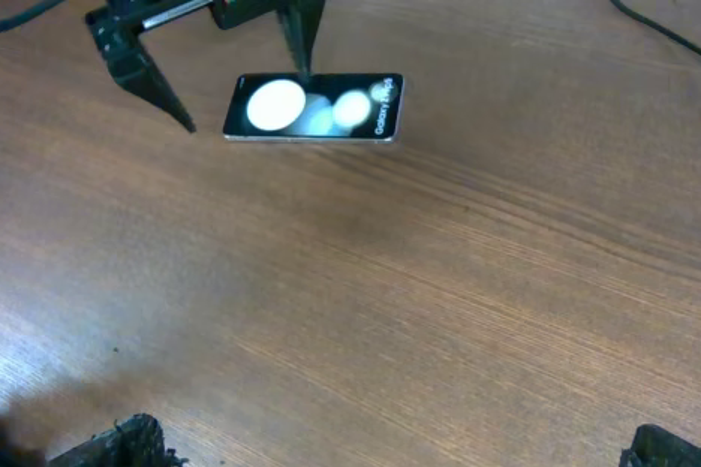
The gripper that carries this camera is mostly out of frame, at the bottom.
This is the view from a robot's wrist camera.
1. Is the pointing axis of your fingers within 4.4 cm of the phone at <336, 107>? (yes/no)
no
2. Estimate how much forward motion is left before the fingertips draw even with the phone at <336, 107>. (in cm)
Roughly 39.3 cm.
